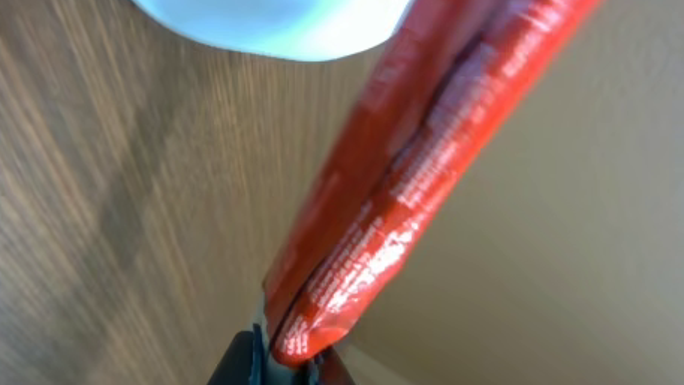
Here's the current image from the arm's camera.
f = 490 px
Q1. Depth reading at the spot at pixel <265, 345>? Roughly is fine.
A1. 3 inches

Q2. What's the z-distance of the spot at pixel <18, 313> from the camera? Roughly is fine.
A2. 5 inches

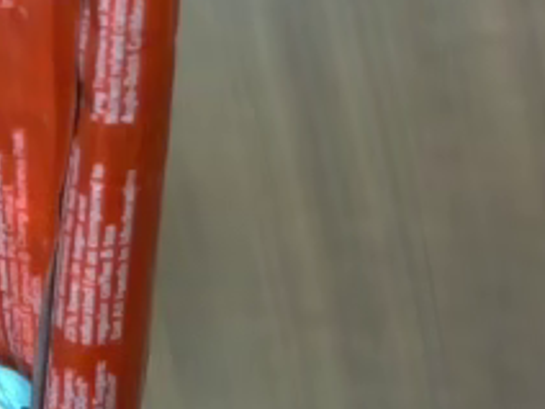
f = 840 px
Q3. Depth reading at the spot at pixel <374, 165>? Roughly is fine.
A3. 9 inches

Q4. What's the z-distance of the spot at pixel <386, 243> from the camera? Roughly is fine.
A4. 10 inches

